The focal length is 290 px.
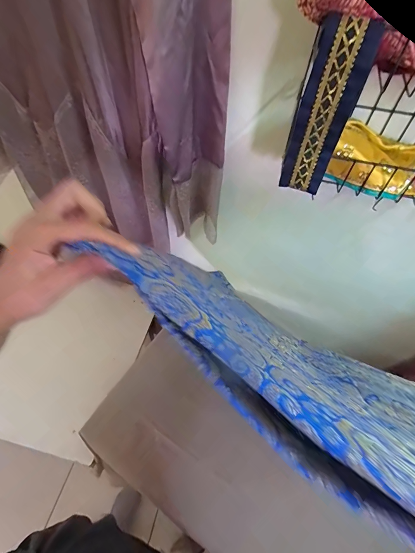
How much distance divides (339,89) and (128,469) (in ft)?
2.415

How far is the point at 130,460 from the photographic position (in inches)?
24.39

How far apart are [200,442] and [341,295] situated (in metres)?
0.503

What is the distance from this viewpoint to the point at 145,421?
0.641 metres

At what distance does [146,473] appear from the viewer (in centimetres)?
62.3

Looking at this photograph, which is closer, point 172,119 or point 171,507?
point 172,119

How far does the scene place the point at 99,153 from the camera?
1.719 feet

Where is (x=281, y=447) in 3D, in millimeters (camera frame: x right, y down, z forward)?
(46, 105, 181)

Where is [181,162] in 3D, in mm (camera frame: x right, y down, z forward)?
(-43, -189, 486)

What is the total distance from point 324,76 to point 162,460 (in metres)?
0.719

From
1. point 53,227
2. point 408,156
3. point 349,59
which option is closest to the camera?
point 53,227

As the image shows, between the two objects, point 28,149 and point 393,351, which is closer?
point 28,149

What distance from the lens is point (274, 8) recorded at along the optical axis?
0.356 metres

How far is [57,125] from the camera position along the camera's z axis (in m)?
0.497

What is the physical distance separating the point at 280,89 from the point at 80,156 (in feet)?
1.234

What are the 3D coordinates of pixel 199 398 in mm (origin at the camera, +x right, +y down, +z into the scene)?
(-19, 279, 673)

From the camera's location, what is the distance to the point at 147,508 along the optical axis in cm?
111.3

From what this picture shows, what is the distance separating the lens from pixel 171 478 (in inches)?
24.83

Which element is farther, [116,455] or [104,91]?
[116,455]

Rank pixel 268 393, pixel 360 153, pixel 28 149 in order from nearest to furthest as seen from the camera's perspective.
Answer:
pixel 268 393 → pixel 360 153 → pixel 28 149

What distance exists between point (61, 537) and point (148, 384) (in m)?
0.276

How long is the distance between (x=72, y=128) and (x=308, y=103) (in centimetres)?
40.4

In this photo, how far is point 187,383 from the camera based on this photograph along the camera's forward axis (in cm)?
67.5
